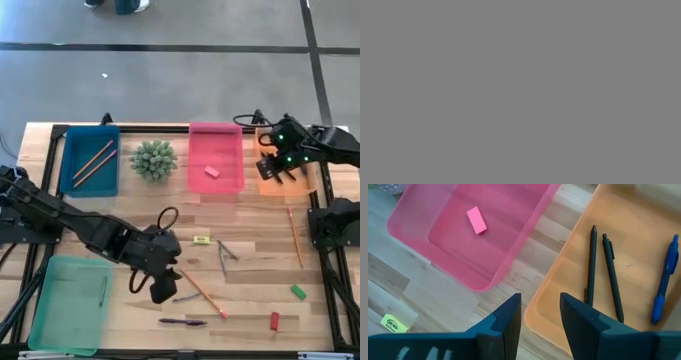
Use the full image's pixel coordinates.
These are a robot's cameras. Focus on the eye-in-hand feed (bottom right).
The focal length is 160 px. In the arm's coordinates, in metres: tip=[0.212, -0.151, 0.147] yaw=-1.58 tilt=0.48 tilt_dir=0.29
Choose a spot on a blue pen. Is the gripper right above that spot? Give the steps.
Blue pen: at (664, 282)
Where the gripper would land: (547, 292)
Error right in the image ≈ 0.176 m
Error up in the image ≈ 0.017 m
Image right, in the arm's axes = (cos(yaw), sin(yaw)) = (cos(-1.58), sin(-1.58)) = (-0.009, -1.000)
Image up, in the arm's axes = (-sin(yaw), cos(yaw)) = (1.000, -0.009)
Move = error right * image right + error up * image up = 0.176 * (-0.009, -1.000) + 0.017 * (1.000, -0.009) = (0.015, -0.176) m
New position = tip + move = (0.212, -0.151) + (0.015, -0.176) = (0.227, -0.327) m
Length of the move = sqrt(0.015^2 + (-0.176)^2) = 0.177 m
Lined up (within 0.02 m)? 0.177 >= 0.02, so no
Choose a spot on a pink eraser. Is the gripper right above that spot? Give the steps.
Pink eraser: at (476, 220)
Where the gripper would land: (547, 292)
Error right in the image ≈ -0.125 m
Error up in the image ≈ 0.127 m
Image right, in the arm's axes = (cos(yaw), sin(yaw)) = (cos(-1.58), sin(-1.58)) = (-0.009, -1.000)
Image up, in the arm's axes = (-sin(yaw), cos(yaw)) = (1.000, -0.009)
Move = error right * image right + error up * image up = -0.125 * (-0.009, -1.000) + 0.127 * (1.000, -0.009) = (0.128, 0.124) m
New position = tip + move = (0.212, -0.151) + (0.128, 0.124) = (0.340, -0.027) m
Length of the move = sqrt(0.128^2 + 0.124^2) = 0.178 m
Lined up (within 0.02 m)? 0.178 >= 0.02, so no
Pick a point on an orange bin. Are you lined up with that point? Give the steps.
Orange bin: at (622, 233)
Where the gripper would land: (547, 292)
Error right in the image ≈ 0.122 m
Error up in the image ≈ 0.098 m
Image right, in the arm's axes = (cos(yaw), sin(yaw)) = (cos(-1.58), sin(-1.58)) = (-0.009, -1.000)
Image up, in the arm's axes = (-sin(yaw), cos(yaw)) = (1.000, -0.009)
Move = error right * image right + error up * image up = 0.122 * (-0.009, -1.000) + 0.098 * (1.000, -0.009) = (0.097, -0.123) m
New position = tip + move = (0.212, -0.151) + (0.097, -0.123) = (0.309, -0.274) m
Length of the move = sqrt(0.097^2 + (-0.123)^2) = 0.157 m
Lined up (within 0.02 m)? 0.157 >= 0.02, so no
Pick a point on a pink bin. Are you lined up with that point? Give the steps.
Pink bin: at (490, 248)
Where the gripper would land: (547, 292)
Error right in the image ≈ -0.101 m
Error up in the image ≈ 0.078 m
Image right, in the arm's axes = (cos(yaw), sin(yaw)) = (cos(-1.58), sin(-1.58)) = (-0.009, -1.000)
Image up, in the arm's axes = (-sin(yaw), cos(yaw)) = (1.000, -0.009)
Move = error right * image right + error up * image up = -0.101 * (-0.009, -1.000) + 0.078 * (1.000, -0.009) = (0.079, 0.100) m
New position = tip + move = (0.212, -0.151) + (0.079, 0.100) = (0.291, -0.051) m
Length of the move = sqrt(0.079^2 + 0.100^2) = 0.127 m
Lined up (within 0.02 m)? 0.127 >= 0.02, so no
